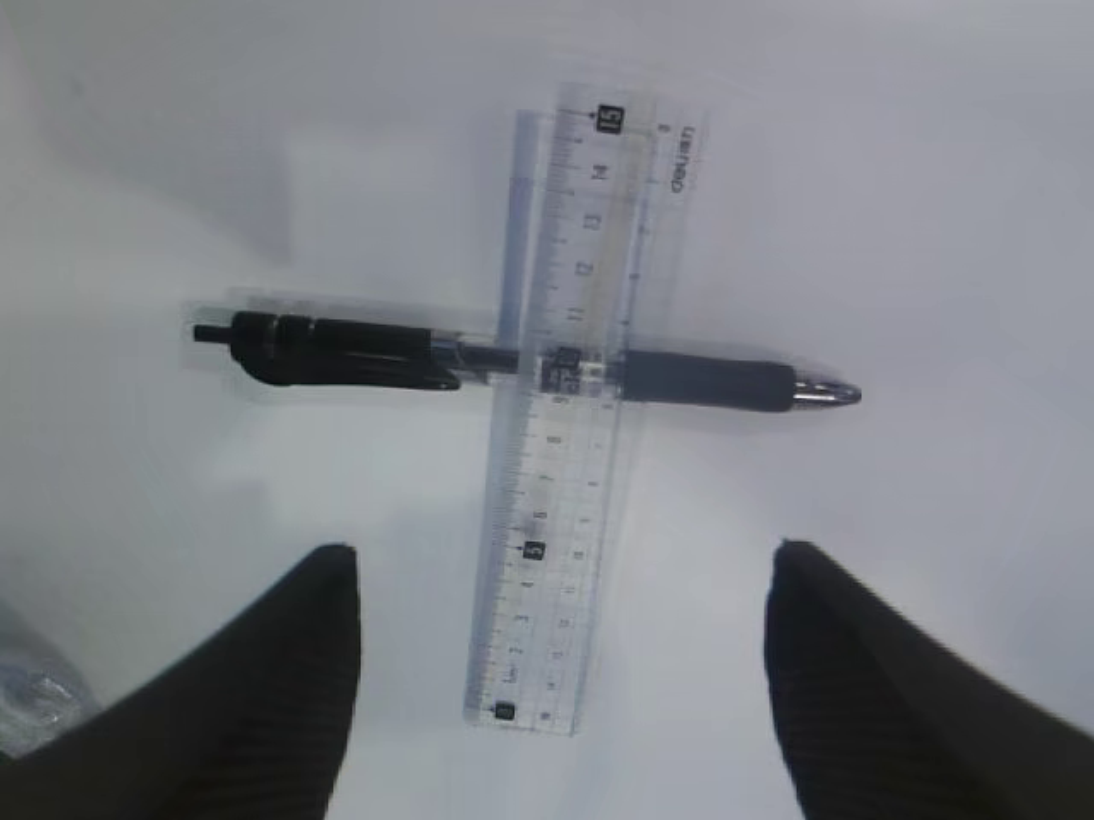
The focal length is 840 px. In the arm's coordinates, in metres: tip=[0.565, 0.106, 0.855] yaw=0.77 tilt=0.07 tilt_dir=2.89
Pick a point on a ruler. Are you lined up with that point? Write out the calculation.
Ruler: at (573, 429)
Spot straight below the gripper: (572, 423)
Offset right in the picture ≈ 0.000 m
Offset up in the picture ≈ -0.001 m
Picture right, in the arm's axes = (cos(yaw), sin(yaw)) = (cos(0.77), sin(0.77)) = (0.718, 0.696)
Picture up, in the arm's axes = (-sin(yaw), cos(yaw)) = (-0.696, 0.718)
Move = offset right × picture right + offset up × picture up = 0.000 × (0.718, 0.696) + (-0.001) × (-0.696, 0.718) = (0.001, -0.001) m
Target = tip + move = (0.565, 0.106) + (0.001, -0.001) = (0.566, 0.105) m
Distance to move = √(0.001² + (-0.001)²) = 0.001 m
Lined up (within 0.02 m)? 0.001 < 0.02, so yes
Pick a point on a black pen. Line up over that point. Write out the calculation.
Black pen: at (515, 363)
Spot straight below the gripper: (572, 423)
Offset right in the picture ≈ -0.012 m
Offset up in the picture ≈ 0.015 m
Picture right, in the arm's axes = (cos(yaw), sin(yaw)) = (cos(0.77), sin(0.77)) = (0.718, 0.696)
Picture up, in the arm's axes = (-sin(yaw), cos(yaw)) = (-0.696, 0.718)
Move = offset right × picture right + offset up × picture up = -0.012 × (0.718, 0.696) + 0.015 × (-0.696, 0.718) = (-0.019, 0.002) m
Target = tip + move = (0.565, 0.106) + (-0.019, 0.002) = (0.546, 0.108) m
Distance to move = √((-0.019)² + 0.002²) = 0.019 m
Lined up already (within 0.02 m)? 0.019 < 0.02, so yes
